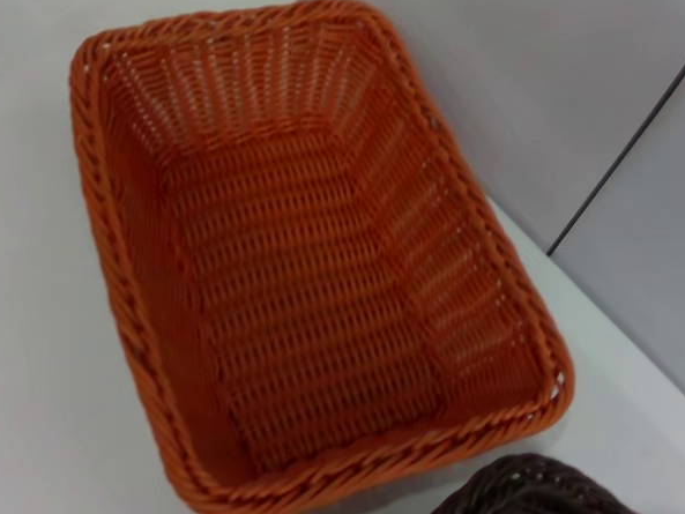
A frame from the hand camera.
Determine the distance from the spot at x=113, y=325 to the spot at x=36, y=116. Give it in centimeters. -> ~16.9 cm.
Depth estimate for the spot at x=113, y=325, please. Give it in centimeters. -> ~41.7 cm.
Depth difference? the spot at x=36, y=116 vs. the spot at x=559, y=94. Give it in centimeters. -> ~8.1 cm.
